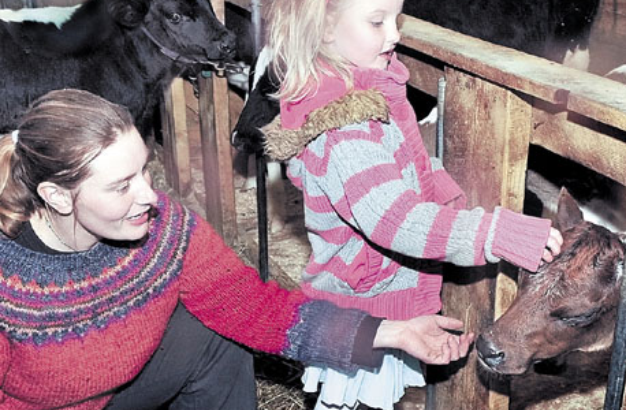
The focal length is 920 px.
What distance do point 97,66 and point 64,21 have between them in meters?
0.34

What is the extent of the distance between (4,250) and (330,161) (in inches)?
32.1

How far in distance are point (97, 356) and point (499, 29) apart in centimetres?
390

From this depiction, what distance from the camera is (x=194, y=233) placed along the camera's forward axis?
261 cm

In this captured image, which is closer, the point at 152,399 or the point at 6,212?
the point at 6,212

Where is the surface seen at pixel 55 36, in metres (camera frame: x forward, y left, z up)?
(5.07, 1.39, 0.91)

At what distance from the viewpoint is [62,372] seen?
92.7 inches

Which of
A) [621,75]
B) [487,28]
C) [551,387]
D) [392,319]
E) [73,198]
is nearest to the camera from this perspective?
[73,198]

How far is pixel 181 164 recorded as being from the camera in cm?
555

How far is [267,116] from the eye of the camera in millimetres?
2939

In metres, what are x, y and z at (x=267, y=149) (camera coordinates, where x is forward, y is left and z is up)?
(2.39, 0.12, 0.14)

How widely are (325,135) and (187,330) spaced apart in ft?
2.61

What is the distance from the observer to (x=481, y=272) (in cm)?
257

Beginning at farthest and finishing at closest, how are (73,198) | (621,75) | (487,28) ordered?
1. (487,28)
2. (621,75)
3. (73,198)

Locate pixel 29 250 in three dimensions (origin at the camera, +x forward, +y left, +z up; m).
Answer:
(2.27, 0.69, -0.11)

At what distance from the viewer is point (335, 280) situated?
2.58 meters

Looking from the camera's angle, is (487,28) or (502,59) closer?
(502,59)

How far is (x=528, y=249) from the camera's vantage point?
2.07m

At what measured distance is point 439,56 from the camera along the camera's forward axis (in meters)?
2.49

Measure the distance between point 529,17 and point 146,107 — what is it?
2.44 metres

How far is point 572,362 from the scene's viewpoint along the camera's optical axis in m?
3.84

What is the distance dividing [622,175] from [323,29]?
32.5 inches

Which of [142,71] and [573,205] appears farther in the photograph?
[142,71]
